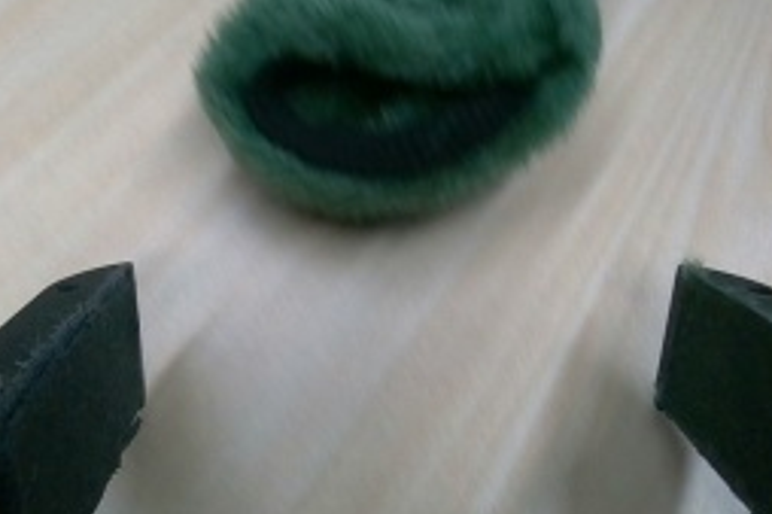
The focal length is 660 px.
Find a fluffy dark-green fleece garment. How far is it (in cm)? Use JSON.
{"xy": [393, 71], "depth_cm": 10.6}
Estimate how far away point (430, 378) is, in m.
0.11
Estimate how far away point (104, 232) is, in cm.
12.0
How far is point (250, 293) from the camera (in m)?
0.11
